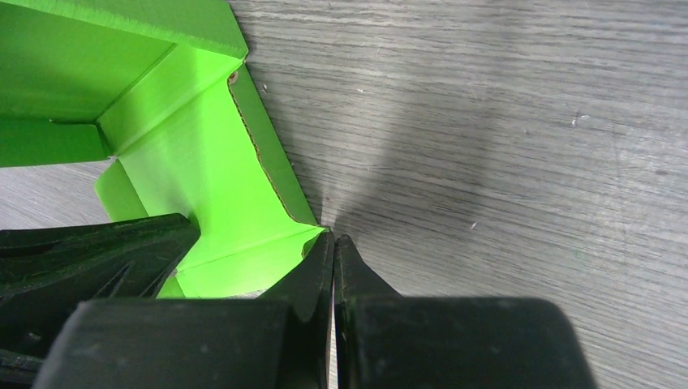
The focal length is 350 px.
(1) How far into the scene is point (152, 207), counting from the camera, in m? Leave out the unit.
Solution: 0.207
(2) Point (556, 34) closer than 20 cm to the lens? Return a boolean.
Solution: True
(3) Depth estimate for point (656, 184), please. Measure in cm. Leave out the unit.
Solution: 10.3
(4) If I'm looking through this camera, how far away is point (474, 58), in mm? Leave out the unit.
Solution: 113
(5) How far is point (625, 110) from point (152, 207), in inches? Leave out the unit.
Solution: 8.8
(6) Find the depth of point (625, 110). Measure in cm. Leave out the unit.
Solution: 10.0
